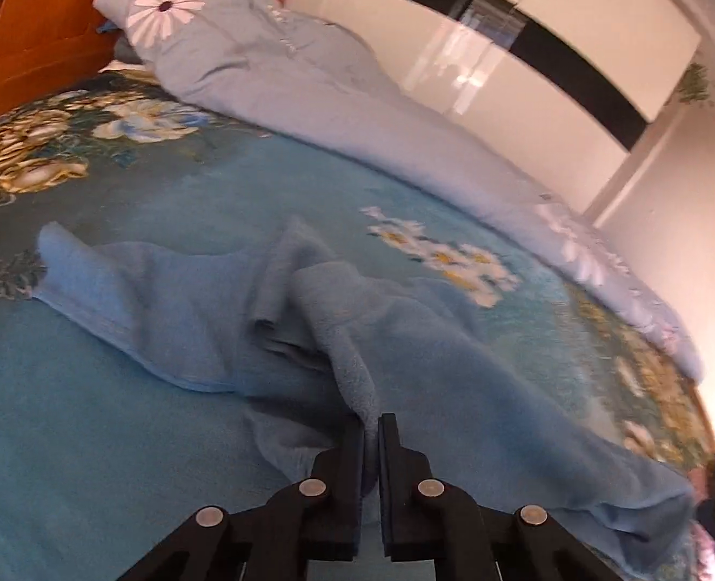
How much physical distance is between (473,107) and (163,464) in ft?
6.071

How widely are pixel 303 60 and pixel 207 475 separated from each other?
0.868 meters

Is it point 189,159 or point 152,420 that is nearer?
point 152,420

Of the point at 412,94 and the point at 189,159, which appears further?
the point at 412,94

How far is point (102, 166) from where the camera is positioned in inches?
10.95

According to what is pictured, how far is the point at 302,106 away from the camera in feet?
1.656

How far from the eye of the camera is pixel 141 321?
166 mm

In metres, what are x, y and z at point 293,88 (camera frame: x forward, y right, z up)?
(0.540, -0.120, 0.384)

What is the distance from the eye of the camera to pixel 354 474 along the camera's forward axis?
79 millimetres

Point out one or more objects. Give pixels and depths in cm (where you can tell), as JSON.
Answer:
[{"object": "light blue fleece garment", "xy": [209, 311], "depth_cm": 18.6}, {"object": "teal floral bedspread", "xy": [63, 441]}]

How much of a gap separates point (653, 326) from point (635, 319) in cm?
9.6

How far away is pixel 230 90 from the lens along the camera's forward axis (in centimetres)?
47.2

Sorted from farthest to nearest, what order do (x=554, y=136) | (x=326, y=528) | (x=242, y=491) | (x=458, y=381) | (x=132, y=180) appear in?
1. (x=554, y=136)
2. (x=132, y=180)
3. (x=458, y=381)
4. (x=242, y=491)
5. (x=326, y=528)

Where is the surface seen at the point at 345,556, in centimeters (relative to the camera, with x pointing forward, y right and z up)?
(5.6, -0.3, -5.8)

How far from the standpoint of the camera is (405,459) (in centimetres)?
8.6

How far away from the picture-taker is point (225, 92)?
0.470m

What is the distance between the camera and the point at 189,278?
0.651 feet

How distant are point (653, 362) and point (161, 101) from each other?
118.4 centimetres
